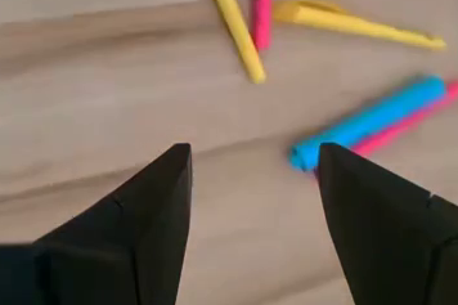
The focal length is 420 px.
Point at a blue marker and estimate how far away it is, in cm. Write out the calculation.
Position in the image: (425, 93)
Opposite edges: (292, 164), (442, 80)
Apparent size = √((442 - 292)² + (164 - 80)²) = 172 px
Physical size ≈ 12.3 cm
Distance = focal length × physical size / apparent size = 420 × 12.3 / 172 = 30.0 cm
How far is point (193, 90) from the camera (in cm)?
24.9
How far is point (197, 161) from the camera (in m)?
0.263
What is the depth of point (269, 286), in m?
0.313
